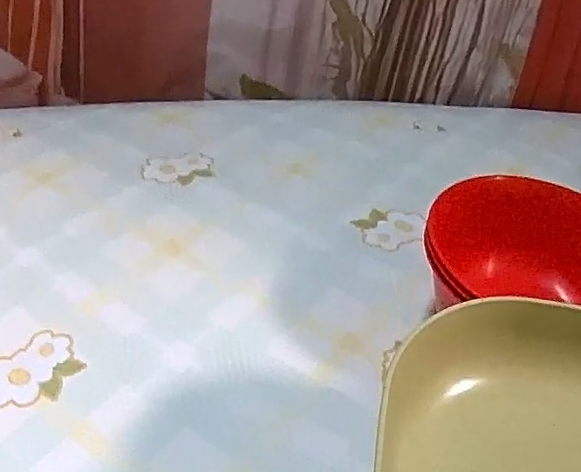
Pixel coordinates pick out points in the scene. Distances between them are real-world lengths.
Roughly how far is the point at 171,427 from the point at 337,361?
0.08m

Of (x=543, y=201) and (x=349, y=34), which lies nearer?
(x=543, y=201)

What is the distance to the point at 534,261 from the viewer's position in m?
0.32

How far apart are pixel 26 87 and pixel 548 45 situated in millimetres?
477

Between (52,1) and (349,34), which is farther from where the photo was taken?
(349,34)

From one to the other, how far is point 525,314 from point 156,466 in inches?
5.70

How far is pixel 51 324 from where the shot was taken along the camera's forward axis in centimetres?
28.7

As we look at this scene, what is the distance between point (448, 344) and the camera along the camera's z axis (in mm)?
195

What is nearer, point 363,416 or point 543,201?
point 363,416

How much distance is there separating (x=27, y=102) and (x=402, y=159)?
345mm

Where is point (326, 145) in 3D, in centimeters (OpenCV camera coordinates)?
(2.3, -6.2, 44.6)

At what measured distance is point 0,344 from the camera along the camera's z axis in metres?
0.28

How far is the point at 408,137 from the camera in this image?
0.47 metres

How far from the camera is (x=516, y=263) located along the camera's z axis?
0.32 metres

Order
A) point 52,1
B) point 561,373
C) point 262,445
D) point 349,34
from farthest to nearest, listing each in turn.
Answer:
1. point 349,34
2. point 52,1
3. point 262,445
4. point 561,373

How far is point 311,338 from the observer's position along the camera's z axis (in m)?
0.29

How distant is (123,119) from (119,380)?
0.25 meters

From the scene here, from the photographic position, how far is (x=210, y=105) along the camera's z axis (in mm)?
489

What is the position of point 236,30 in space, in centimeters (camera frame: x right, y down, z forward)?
(-5.1, -17.9, 55.0)

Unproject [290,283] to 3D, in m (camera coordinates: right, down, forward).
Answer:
(0.000, 0.024, 0.323)

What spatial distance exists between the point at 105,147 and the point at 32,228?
0.310ft

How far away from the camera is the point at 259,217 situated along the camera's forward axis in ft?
1.20

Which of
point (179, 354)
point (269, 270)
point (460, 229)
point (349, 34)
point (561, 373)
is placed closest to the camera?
point (561, 373)
